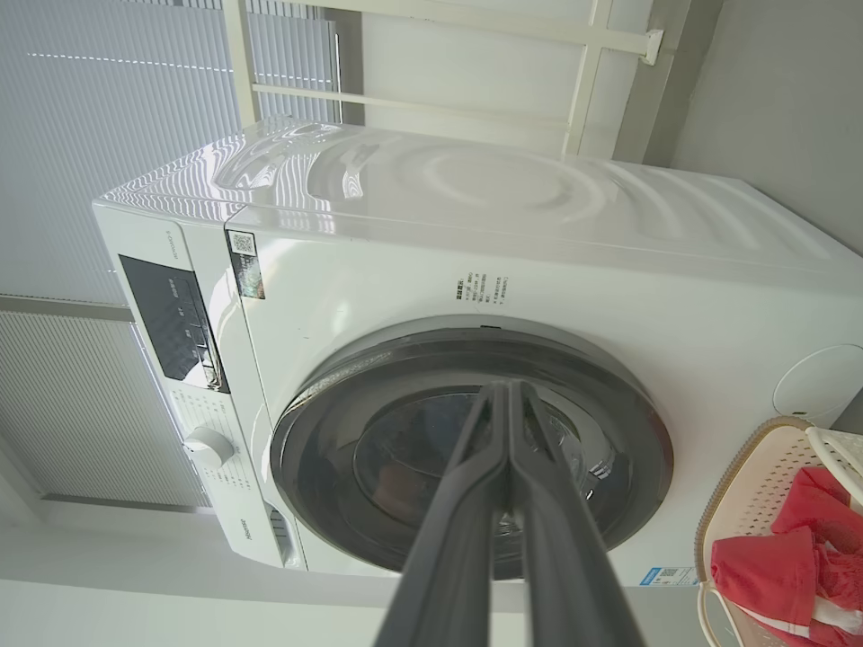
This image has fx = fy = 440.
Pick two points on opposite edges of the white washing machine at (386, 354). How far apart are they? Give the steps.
Real span ~ 74.5 cm
Edge pixels: (139, 323), (839, 413)
Apparent span = sqrt((839 - 139)**2 + (413 - 323)**2) = 706 px
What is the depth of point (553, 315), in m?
0.42
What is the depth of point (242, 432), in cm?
53.3
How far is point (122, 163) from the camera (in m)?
1.13
